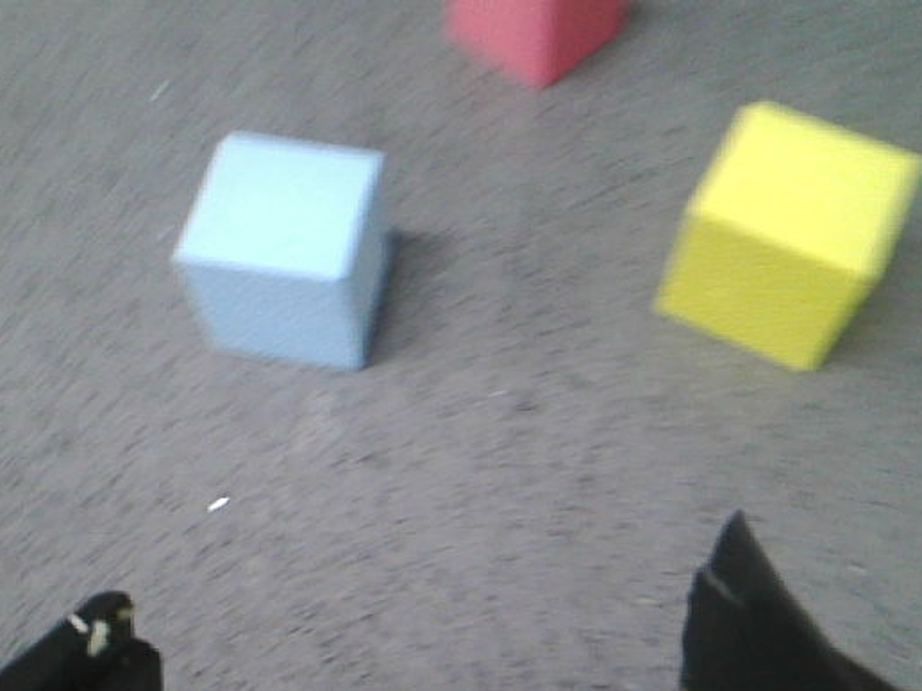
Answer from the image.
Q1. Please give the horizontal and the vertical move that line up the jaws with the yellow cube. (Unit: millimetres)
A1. right 130 millimeters, then up 29 millimeters

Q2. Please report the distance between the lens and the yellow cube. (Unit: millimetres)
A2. 298 millimeters

